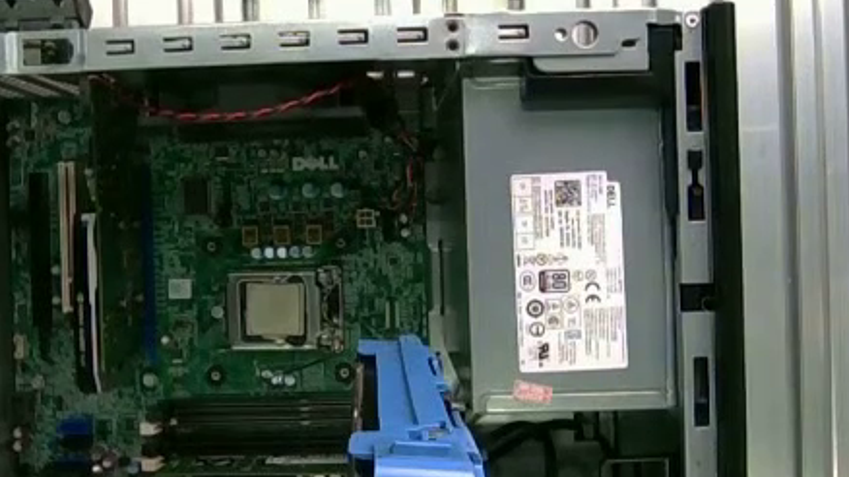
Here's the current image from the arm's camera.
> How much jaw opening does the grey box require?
Best guess: 80 mm.
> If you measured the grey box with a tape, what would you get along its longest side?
Looks like 117 mm.
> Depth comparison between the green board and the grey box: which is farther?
The green board is further away.
